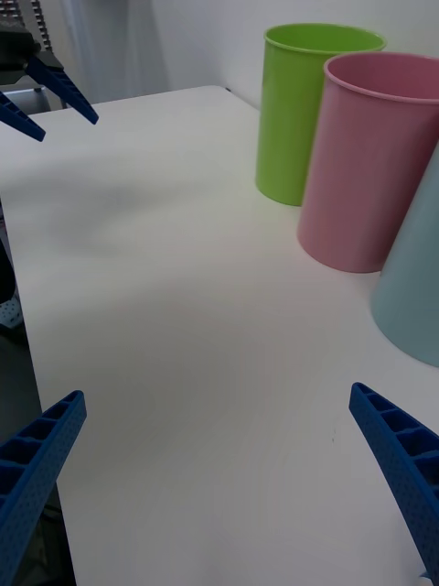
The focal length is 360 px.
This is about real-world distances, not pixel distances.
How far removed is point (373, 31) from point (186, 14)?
697mm

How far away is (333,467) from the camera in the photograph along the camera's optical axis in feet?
1.047

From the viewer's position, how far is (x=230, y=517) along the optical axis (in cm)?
29.1

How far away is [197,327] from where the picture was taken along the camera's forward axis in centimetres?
42.4

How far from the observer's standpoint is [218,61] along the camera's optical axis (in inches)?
37.64

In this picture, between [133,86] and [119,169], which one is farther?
[133,86]

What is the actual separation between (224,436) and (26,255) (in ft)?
1.227

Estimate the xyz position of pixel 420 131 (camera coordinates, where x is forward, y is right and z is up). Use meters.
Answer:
(0.348, 0.200, 0.161)

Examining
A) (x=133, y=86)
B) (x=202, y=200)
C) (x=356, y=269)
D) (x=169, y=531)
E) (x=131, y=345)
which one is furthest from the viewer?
(x=133, y=86)

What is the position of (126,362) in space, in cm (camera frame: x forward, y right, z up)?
(39.0, -9.6, -7.2)

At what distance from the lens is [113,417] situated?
0.348 metres

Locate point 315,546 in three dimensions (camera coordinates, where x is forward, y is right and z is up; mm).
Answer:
(278, 79, -196)

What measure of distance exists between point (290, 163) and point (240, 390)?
0.359m

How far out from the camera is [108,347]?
403 millimetres

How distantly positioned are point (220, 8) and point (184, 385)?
3.092 feet

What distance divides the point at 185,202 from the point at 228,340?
284 millimetres

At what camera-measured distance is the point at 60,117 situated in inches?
32.90

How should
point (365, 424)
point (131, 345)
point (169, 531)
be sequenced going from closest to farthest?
point (365, 424) → point (169, 531) → point (131, 345)

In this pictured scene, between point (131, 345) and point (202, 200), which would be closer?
point (131, 345)

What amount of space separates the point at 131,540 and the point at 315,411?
198mm

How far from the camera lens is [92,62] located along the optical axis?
1822 mm

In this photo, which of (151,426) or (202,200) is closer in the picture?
(151,426)

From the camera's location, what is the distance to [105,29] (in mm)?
1620
